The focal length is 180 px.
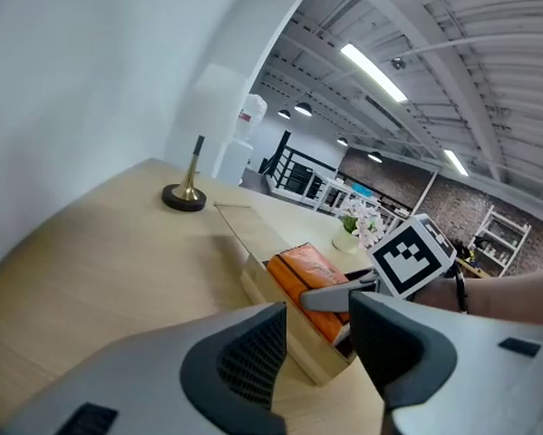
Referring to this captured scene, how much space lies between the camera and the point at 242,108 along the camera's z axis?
1.520 metres

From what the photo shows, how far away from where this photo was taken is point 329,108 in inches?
175.76

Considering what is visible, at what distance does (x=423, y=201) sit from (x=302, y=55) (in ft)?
14.828

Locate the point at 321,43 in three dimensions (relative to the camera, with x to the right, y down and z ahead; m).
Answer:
(0.654, -2.873, 2.162)

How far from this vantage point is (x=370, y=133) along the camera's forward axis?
13.961ft

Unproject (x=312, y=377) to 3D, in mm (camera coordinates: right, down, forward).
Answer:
(46, 234, 210)

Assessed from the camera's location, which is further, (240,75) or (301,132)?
(301,132)

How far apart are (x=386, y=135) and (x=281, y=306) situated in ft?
18.245

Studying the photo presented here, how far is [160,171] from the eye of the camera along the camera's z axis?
64.3cm

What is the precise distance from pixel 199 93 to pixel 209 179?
0.417 meters

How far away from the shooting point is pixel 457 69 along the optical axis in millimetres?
962

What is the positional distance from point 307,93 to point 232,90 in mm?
5399

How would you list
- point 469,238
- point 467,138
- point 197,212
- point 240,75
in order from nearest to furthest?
point 240,75, point 197,212, point 467,138, point 469,238

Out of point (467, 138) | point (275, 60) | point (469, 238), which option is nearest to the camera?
point (467, 138)

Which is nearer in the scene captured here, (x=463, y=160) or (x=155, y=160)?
(x=155, y=160)

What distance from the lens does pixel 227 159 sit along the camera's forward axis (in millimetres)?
1666

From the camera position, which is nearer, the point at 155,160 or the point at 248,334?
the point at 248,334

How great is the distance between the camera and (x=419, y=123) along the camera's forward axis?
2.799 meters

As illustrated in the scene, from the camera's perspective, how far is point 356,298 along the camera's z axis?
0.086m

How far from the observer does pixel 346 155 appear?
195.91 inches

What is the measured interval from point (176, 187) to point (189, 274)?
320 millimetres

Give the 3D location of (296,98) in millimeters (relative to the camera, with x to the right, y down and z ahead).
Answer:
(601, -3520, 4703)

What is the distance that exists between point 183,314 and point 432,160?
17.960 ft
